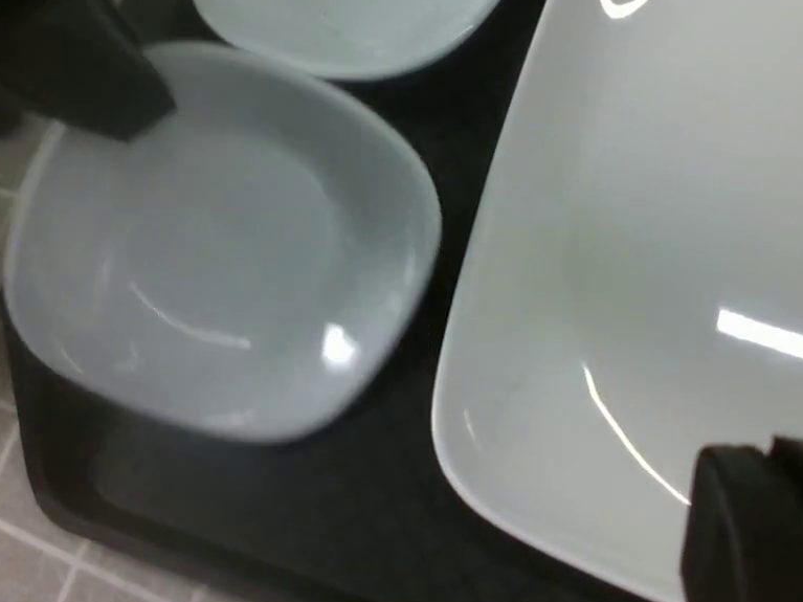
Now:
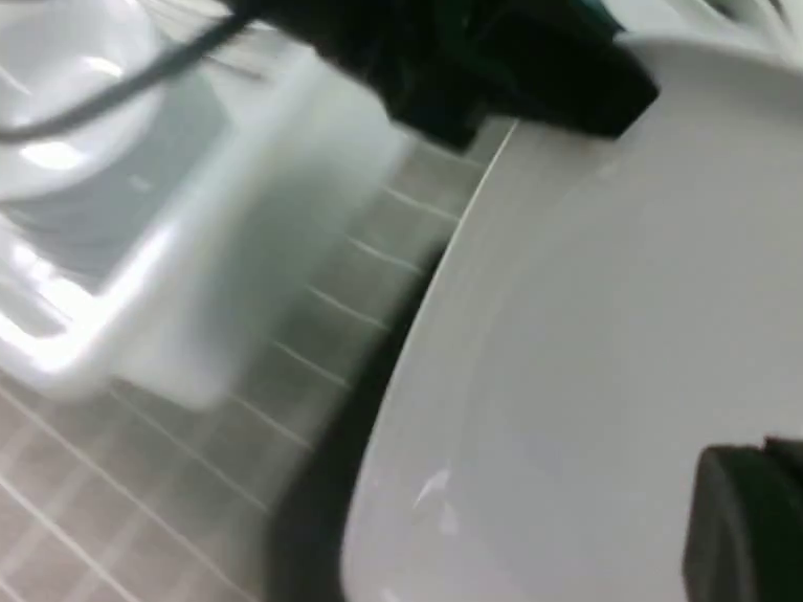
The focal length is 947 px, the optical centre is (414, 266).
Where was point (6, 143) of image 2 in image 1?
out of view
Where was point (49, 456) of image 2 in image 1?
out of view
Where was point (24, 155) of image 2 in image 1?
out of view
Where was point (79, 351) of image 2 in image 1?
out of view
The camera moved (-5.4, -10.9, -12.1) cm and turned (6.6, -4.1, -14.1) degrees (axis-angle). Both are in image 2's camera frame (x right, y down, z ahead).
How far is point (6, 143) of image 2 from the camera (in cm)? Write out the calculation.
In image 1: out of view, so can't triangulate
Depth ≈ 49.7 cm
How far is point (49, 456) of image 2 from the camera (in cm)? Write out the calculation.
In image 1: out of view, so can't triangulate
Depth ≈ 56.0 cm
